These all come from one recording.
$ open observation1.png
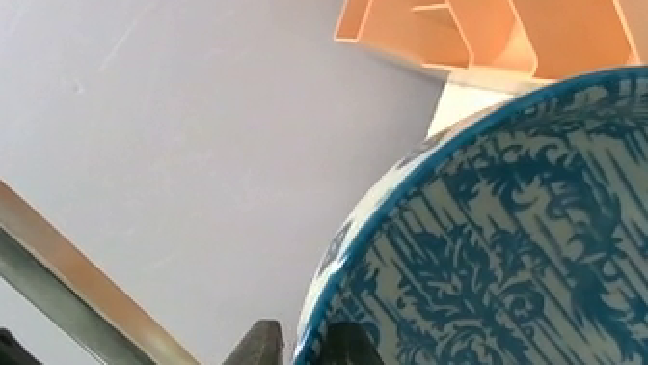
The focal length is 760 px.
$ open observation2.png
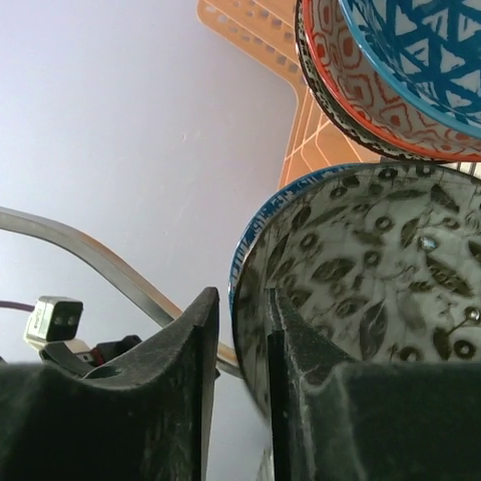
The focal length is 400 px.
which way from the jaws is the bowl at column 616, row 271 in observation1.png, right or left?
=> right
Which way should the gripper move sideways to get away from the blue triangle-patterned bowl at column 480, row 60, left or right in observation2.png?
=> left
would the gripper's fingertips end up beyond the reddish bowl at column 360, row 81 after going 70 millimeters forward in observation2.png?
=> Yes.
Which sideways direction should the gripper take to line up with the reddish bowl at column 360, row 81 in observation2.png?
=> right
